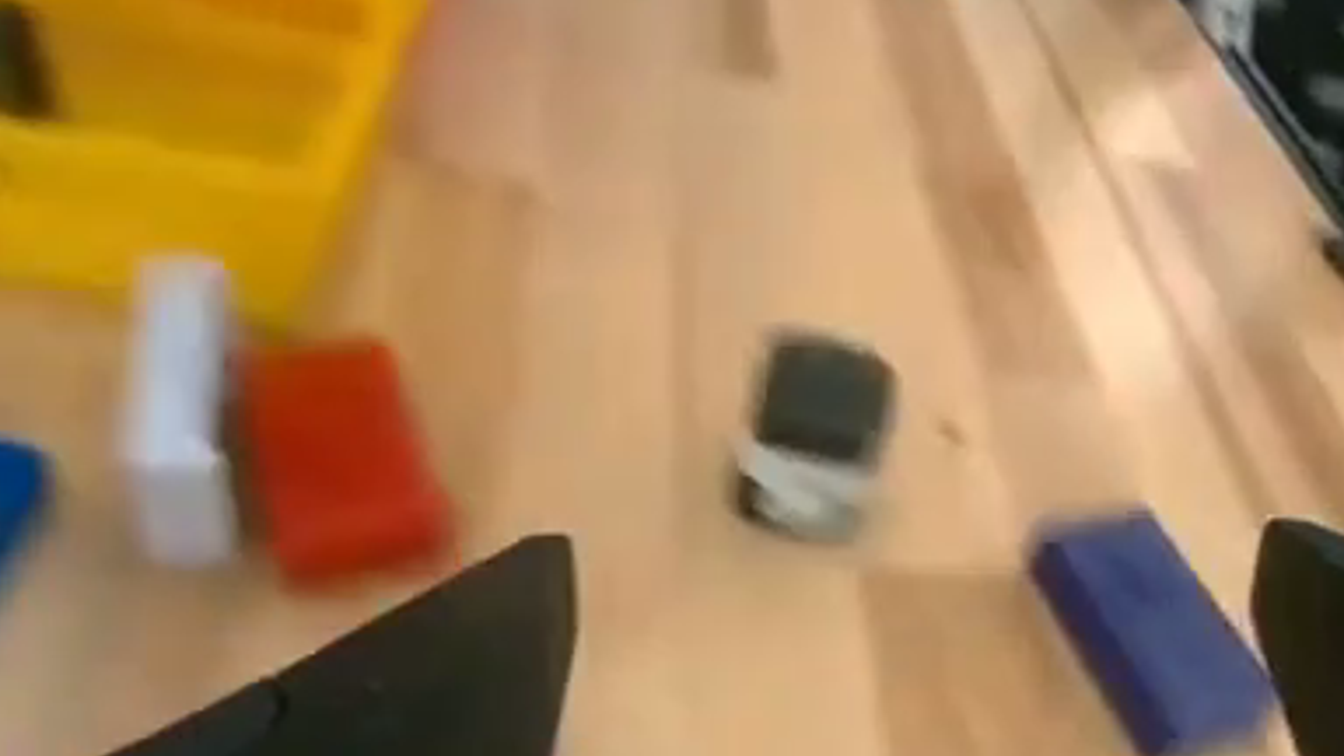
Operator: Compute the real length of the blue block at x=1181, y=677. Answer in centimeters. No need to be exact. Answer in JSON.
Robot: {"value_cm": 6}
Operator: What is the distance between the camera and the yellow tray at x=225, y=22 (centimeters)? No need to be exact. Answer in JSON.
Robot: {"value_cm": 33}
